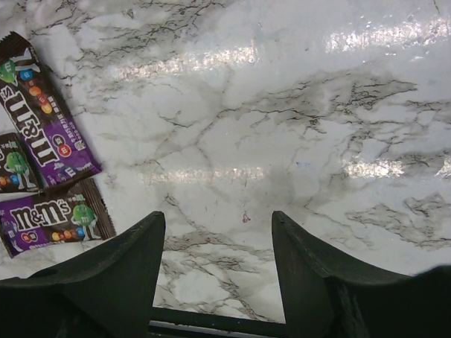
The gap between the jaw tips and the packet @ <71, 215> is about 0.201m.
